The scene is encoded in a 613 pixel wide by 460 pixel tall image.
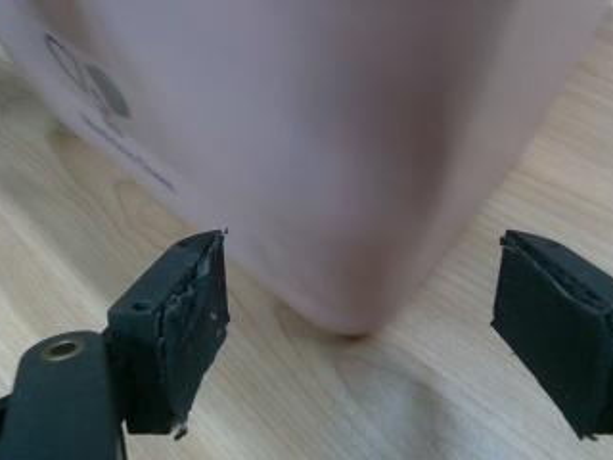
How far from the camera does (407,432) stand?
0.130 m

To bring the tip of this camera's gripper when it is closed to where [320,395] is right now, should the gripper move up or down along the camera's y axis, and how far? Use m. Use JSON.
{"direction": "down", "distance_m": 0.049}

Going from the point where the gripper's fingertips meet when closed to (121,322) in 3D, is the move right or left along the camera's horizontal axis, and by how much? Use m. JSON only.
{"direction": "left", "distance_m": 0.043}

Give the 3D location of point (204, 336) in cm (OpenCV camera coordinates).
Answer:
(-2.0, 2.1, 8.4)

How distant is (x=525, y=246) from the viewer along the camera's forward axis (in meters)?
0.089

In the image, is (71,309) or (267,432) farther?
(71,309)

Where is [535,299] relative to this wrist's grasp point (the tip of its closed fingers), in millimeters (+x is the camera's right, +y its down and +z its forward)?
(33, 8, -28)

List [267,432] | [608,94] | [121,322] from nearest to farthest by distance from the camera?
[121,322]
[267,432]
[608,94]

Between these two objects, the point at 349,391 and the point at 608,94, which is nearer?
the point at 349,391

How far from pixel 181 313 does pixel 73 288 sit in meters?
0.116

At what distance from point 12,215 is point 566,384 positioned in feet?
0.702

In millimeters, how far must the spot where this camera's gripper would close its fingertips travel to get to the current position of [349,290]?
21

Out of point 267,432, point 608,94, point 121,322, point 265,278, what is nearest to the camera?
point 121,322

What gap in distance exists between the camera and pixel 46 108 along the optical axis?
230 millimetres

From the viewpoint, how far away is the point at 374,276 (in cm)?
12.4

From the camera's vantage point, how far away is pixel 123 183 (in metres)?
0.196

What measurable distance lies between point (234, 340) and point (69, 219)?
0.314 feet

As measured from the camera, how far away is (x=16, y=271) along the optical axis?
0.172m

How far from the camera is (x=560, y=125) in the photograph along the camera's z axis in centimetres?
20.5

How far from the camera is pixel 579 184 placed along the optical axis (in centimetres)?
18.2

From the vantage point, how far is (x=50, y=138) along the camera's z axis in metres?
0.216

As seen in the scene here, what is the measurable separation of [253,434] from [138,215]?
10.5cm

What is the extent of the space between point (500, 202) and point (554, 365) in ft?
0.375

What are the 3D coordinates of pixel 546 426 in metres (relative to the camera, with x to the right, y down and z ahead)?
(0.077, 0.063, 0.128)

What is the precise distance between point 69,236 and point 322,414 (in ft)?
0.421

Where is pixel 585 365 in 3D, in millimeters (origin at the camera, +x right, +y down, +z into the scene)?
(49, 24, 70)

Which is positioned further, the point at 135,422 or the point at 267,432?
the point at 267,432
